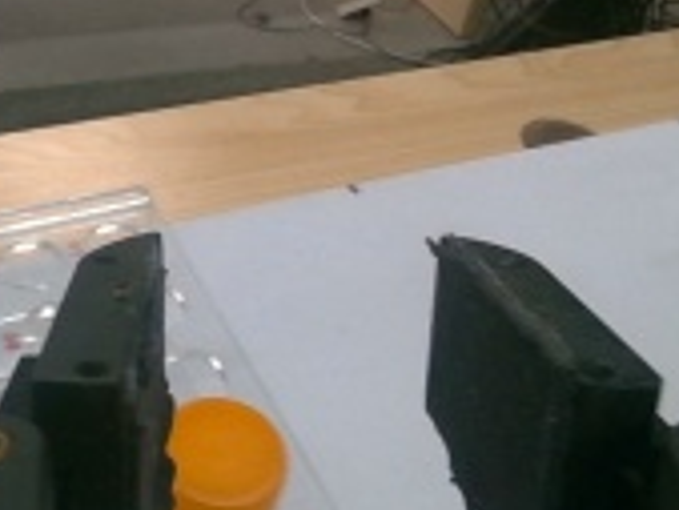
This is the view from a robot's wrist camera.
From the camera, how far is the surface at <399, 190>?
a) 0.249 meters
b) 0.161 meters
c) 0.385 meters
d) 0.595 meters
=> c
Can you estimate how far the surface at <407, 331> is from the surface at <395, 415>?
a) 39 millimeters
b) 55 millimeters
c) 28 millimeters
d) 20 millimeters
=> a
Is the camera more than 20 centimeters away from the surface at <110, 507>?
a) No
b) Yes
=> a
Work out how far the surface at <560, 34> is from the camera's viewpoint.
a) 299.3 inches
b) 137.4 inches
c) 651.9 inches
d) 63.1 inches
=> d
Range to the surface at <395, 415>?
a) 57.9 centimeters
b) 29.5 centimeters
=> b
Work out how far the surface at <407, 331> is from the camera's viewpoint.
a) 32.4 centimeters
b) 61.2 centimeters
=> a
